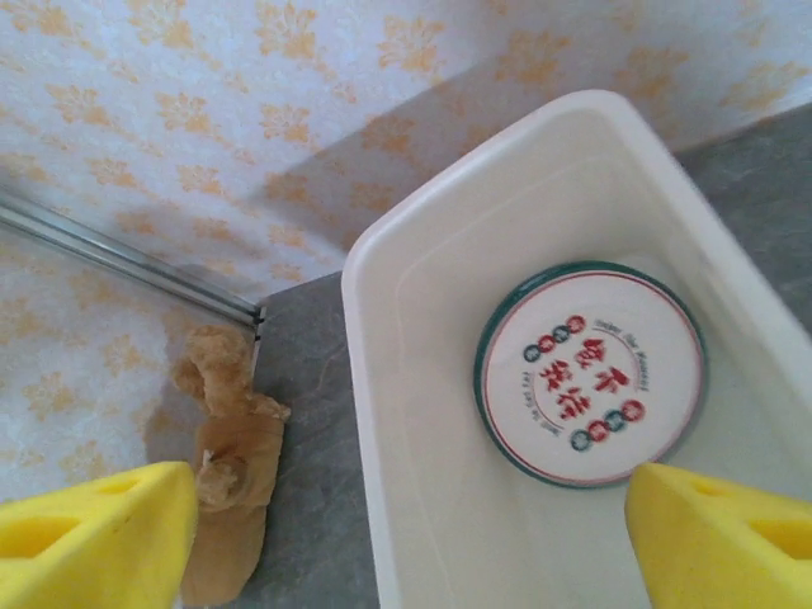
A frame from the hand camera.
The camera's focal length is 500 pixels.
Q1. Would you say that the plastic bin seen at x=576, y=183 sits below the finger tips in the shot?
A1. No.

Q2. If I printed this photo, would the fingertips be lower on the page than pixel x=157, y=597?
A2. No.

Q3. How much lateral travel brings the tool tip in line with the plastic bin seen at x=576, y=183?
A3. Right: 12.2 centimetres.

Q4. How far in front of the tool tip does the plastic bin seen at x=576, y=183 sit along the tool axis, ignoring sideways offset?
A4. 29.8 centimetres.

